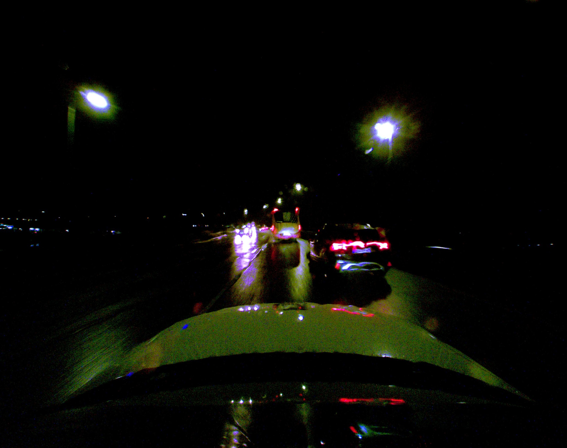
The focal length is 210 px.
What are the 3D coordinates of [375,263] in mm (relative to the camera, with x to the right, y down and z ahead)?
(2152, 969, 5177)

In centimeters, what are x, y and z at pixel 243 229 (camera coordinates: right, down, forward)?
(-734, 112, 3522)

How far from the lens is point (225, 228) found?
45114 millimetres

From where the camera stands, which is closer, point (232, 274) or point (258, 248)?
point (232, 274)

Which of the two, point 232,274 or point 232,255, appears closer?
point 232,274

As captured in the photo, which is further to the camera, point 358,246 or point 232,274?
point 232,274

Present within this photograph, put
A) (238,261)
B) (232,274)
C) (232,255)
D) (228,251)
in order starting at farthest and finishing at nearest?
1. (228,251)
2. (232,255)
3. (238,261)
4. (232,274)

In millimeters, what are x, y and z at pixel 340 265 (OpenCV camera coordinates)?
(1280, 1037, 5170)

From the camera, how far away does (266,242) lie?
19.1 metres

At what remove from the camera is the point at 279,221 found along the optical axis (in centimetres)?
1863

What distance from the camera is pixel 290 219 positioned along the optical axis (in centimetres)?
1860

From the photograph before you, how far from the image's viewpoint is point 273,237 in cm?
1860

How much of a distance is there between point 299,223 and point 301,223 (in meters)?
0.19

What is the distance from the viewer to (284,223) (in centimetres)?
1859

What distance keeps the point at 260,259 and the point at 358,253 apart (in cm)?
552

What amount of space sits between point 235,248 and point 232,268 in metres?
7.06

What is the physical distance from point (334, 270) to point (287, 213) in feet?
44.9

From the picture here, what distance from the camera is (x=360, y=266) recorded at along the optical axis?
506cm

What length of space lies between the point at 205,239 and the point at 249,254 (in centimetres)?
1442

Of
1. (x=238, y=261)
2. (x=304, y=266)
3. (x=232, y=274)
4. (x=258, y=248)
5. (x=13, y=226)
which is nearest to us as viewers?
(x=232, y=274)

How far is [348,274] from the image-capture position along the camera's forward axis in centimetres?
506

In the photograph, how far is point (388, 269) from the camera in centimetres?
524

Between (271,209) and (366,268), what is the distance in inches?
558
